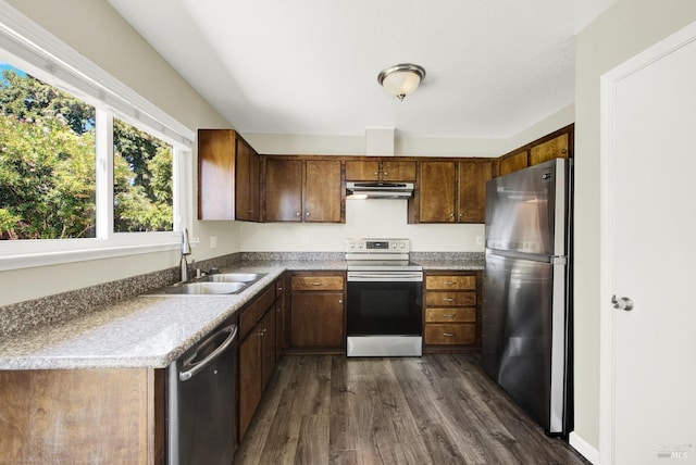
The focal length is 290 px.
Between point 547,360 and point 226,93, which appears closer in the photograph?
point 547,360

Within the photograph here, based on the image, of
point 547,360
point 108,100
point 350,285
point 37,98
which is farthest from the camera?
point 350,285

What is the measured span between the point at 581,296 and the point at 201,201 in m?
2.72

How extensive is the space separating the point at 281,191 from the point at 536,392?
283 centimetres

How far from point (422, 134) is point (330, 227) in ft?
5.18

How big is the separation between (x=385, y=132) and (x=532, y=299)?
2.21 meters

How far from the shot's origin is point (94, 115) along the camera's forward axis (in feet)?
4.84

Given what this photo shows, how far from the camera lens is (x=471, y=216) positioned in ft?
10.9

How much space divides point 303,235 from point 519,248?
2268mm

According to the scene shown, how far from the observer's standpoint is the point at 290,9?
1509 millimetres

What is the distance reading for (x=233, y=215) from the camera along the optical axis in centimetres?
242

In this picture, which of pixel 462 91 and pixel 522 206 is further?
pixel 462 91

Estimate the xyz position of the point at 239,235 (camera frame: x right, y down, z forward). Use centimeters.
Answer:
(-129, 3, 347)

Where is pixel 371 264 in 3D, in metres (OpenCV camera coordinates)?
(0.25, 0.34, 3.13)

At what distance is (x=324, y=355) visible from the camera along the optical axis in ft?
9.79

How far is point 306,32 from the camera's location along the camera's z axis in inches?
66.4

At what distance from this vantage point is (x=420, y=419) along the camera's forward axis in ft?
6.52

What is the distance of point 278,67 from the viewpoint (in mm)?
2059

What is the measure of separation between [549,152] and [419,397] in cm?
215

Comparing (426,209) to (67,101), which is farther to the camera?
(426,209)

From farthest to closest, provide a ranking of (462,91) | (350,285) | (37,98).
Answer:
(350,285)
(462,91)
(37,98)

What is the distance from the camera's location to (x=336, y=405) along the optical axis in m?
2.13

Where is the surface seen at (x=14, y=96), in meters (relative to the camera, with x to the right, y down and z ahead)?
(-1.25, -0.51, 1.09)
